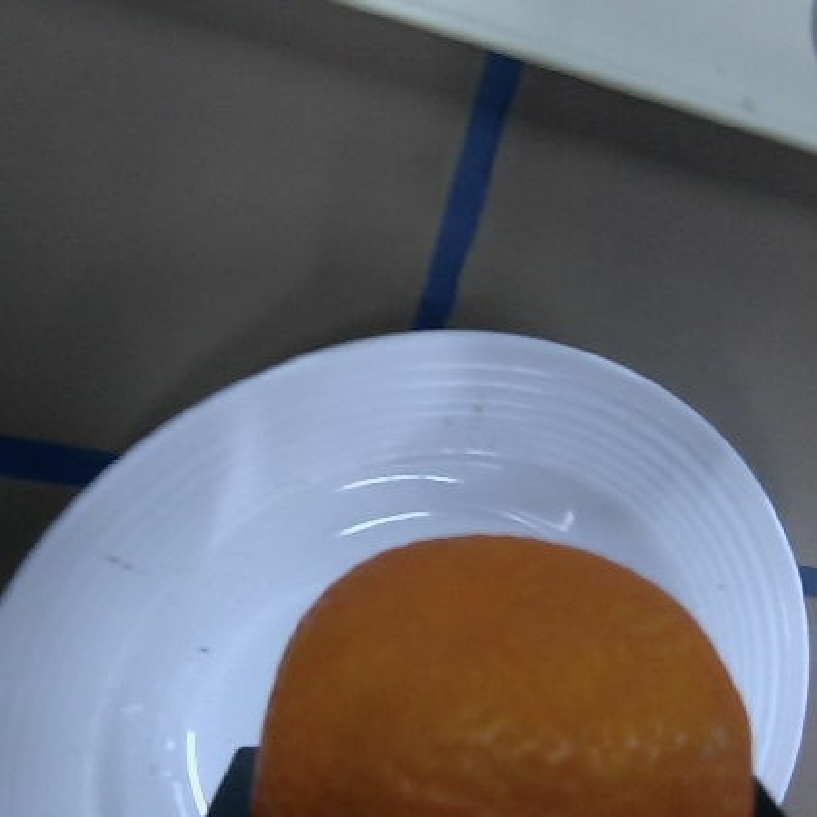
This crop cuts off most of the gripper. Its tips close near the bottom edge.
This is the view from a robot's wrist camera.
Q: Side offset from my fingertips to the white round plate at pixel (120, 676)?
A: 7.9 cm to the left
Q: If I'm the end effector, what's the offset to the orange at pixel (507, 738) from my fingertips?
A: 0.1 cm to the right, 2.5 cm up, 3.7 cm back
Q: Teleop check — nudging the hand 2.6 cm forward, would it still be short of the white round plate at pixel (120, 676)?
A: yep
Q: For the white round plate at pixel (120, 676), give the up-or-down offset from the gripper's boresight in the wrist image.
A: 0.4 cm up
